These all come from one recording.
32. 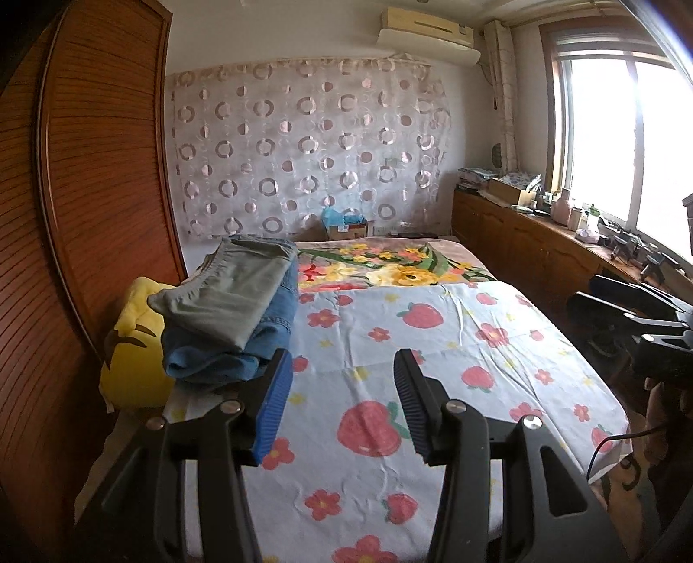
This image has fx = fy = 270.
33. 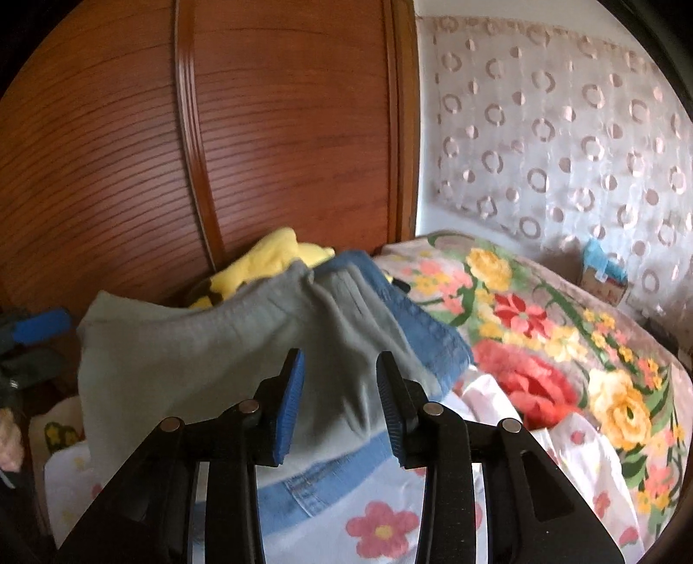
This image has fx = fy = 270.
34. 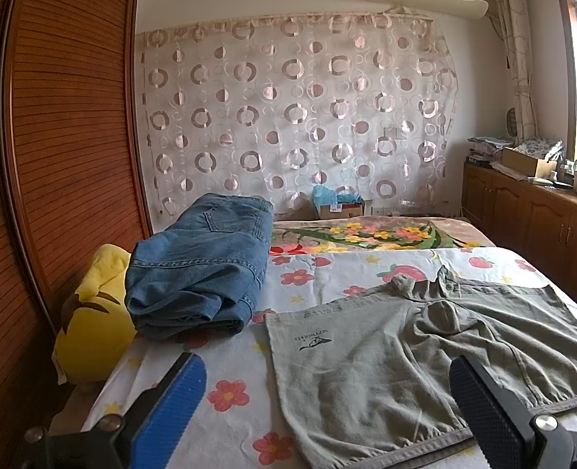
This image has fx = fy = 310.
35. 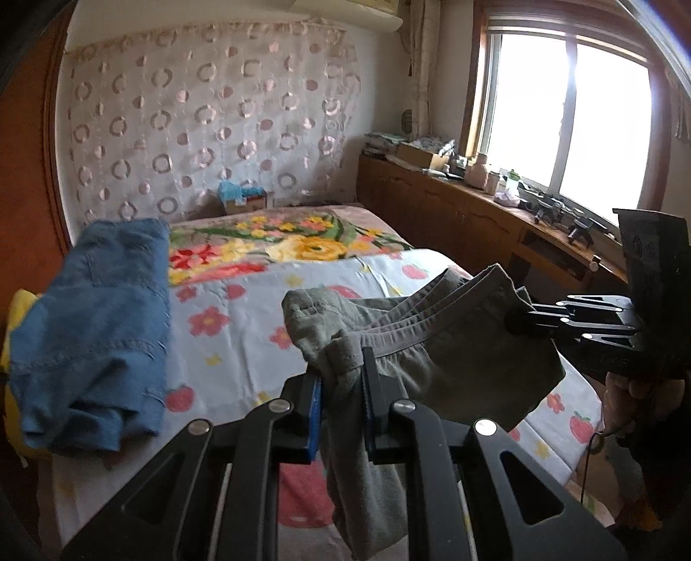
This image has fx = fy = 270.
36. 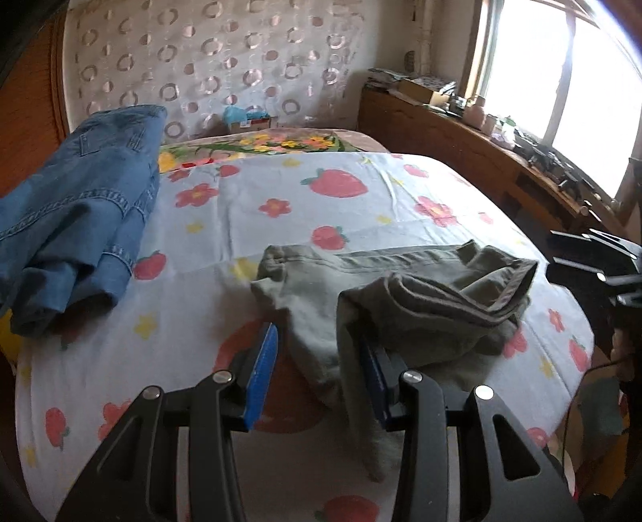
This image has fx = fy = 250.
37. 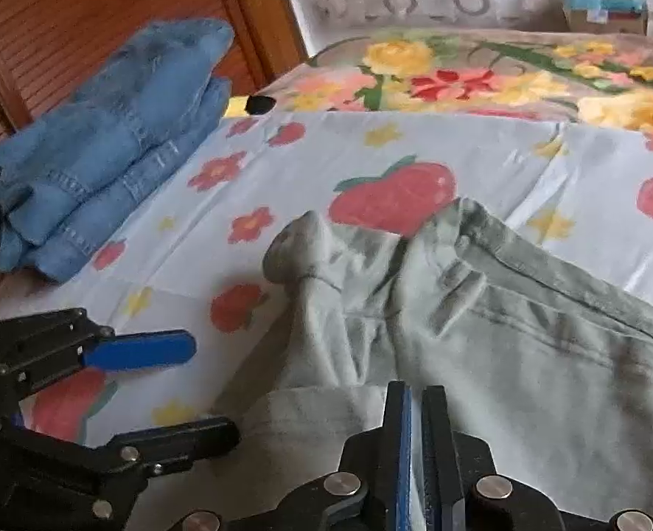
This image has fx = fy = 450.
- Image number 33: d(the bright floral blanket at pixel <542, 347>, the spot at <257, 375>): 76.7 centimeters.
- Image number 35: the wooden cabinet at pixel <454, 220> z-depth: 148.1 centimeters.
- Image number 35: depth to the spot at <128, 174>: 127.0 centimeters.
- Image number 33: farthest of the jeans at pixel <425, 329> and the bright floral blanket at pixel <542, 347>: The bright floral blanket.
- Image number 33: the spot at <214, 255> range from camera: 64.2 centimeters.
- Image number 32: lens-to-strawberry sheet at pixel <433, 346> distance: 39.3 centimeters.
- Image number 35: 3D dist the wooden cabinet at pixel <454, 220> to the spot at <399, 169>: 59.8 centimeters.
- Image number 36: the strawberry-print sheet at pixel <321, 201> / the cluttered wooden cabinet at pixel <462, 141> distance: 139.4 centimeters.
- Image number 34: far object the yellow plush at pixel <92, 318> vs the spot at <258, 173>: The spot at <258, 173>.
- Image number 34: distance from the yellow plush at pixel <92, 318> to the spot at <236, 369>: 39.8 centimeters.
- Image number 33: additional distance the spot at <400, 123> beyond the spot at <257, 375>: 68.5 centimeters.
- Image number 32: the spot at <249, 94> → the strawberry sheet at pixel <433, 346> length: 209.3 centimeters.
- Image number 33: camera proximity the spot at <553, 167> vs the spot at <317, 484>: The spot at <317, 484>.
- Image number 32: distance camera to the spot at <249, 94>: 152.3 centimeters.
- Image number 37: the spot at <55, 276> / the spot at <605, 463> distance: 38.6 centimeters.
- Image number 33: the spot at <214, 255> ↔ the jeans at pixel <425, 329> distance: 62.1 centimeters.
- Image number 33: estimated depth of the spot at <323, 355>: 15.2 centimeters.
